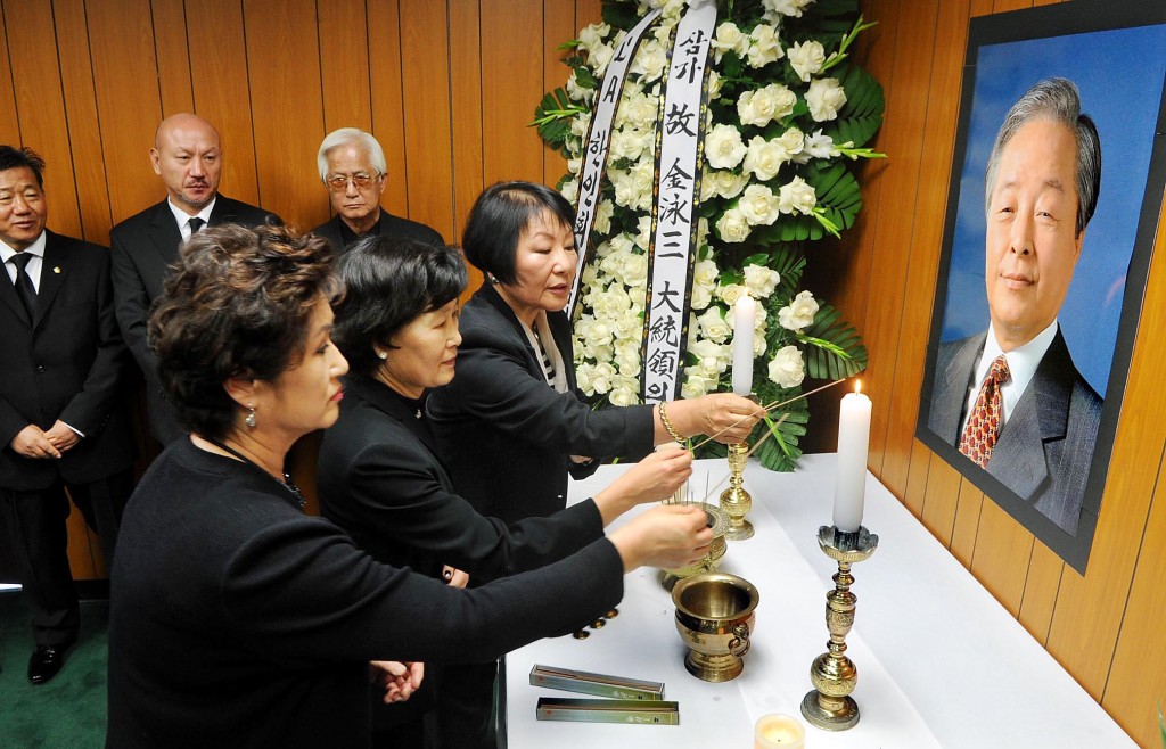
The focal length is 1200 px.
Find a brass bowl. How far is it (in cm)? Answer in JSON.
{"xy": [715, 623], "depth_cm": 168.3}
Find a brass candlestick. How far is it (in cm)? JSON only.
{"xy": [839, 623], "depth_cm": 161.5}
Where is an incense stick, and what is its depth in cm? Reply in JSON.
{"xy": [766, 410], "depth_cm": 196.7}
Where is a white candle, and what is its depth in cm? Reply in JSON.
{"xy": [852, 460], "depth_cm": 154.4}
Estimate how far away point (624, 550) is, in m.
1.528
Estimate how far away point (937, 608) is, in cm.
193.6
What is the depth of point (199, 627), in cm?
135.5
